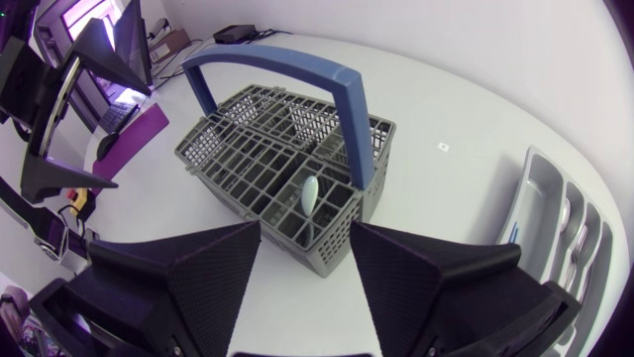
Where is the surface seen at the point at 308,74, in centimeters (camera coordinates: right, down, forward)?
(0.0, -5.0, 11.6)

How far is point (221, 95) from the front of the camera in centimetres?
55.6

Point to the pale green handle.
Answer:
[309,193]

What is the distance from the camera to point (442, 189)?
274mm

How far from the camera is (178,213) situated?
336 millimetres

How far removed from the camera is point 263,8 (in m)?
0.765

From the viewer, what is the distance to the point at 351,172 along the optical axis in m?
0.158

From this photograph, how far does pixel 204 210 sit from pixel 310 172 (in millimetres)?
230

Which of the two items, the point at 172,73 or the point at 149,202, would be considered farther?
the point at 172,73

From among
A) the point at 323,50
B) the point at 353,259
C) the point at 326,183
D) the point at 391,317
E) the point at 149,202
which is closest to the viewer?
the point at 391,317

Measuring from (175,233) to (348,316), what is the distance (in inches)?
11.28

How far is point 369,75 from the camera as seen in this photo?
47.6 centimetres

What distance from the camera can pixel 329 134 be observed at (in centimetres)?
20.5

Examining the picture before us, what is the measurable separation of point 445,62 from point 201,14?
58.99 inches

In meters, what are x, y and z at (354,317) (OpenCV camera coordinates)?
(0.050, 0.164, 0.202)

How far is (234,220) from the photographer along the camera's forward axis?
1.018 ft

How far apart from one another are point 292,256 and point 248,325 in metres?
0.106

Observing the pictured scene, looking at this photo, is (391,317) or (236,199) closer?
(391,317)
